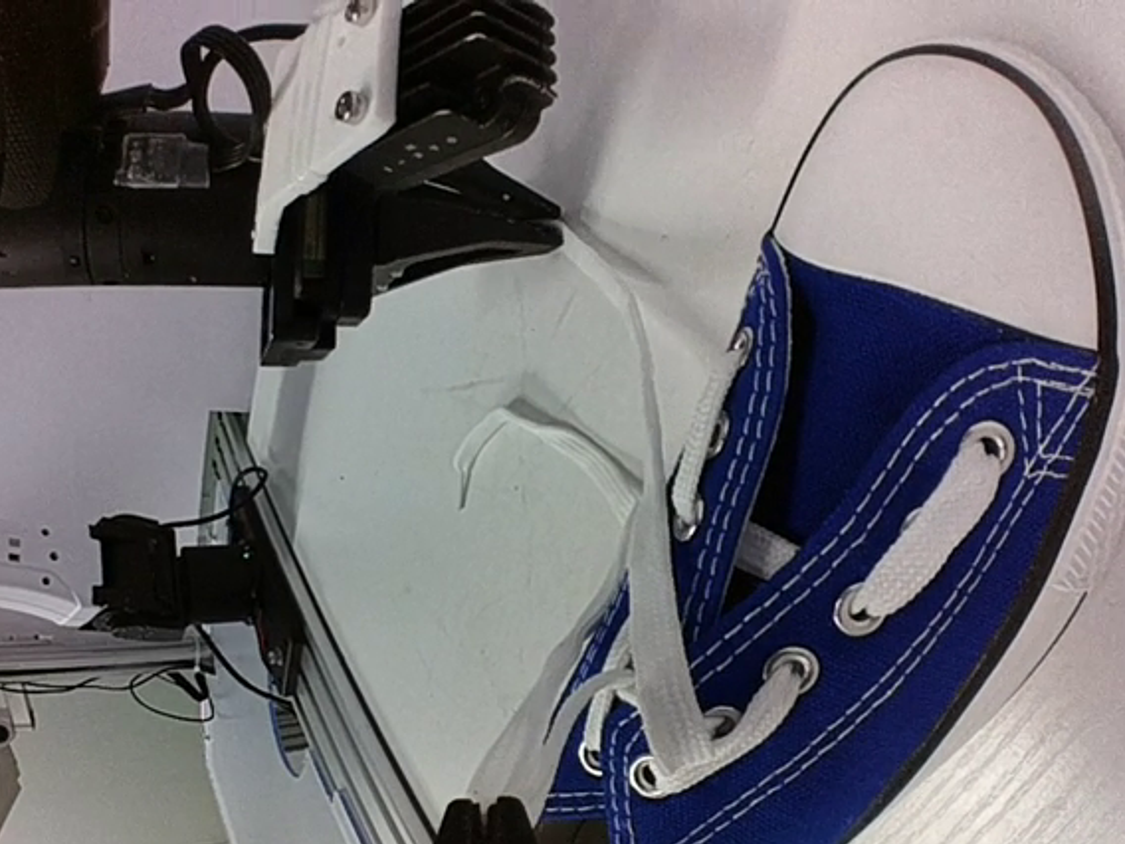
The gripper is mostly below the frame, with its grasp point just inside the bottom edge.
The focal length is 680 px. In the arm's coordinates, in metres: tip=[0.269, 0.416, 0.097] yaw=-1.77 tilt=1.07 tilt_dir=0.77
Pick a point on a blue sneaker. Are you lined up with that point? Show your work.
Blue sneaker: pixel (884, 524)
Spot straight below the gripper: (657, 767)
Error right in the image: about 0.034 m
Error up in the image: about 0.043 m
Image right, in the arm's axes = (cos(yaw), sin(yaw)) = (cos(-1.77), sin(-1.77)) = (-0.198, -0.980)
Image up, in the arm's axes = (-sin(yaw), cos(yaw)) = (0.980, -0.198)
Move = error right * image right + error up * image up = 0.034 * (-0.198, -0.980) + 0.043 * (0.980, -0.198) = (0.035, -0.042) m
New position = tip + move = (0.269, 0.416) + (0.035, -0.042) = (0.304, 0.374) m
Length of the move = sqrt(0.035^2 + (-0.042)^2) = 0.055 m
Lined up (within 0.02 m)? 0.055 >= 0.02, so no
